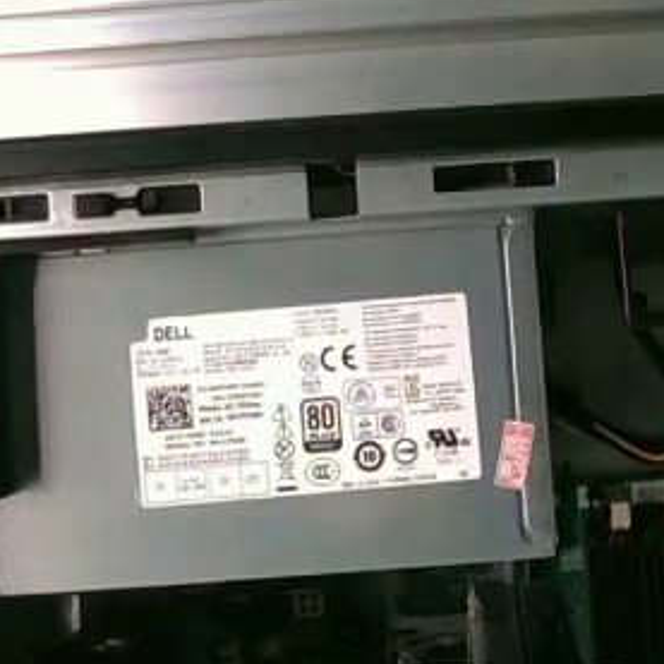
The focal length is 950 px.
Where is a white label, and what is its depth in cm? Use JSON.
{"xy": [308, 399], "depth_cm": 21.5}
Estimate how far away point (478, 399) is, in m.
0.216
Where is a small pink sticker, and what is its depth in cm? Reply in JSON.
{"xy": [516, 447], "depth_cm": 21.5}
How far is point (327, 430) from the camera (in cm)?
21.5
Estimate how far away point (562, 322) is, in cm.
36.8
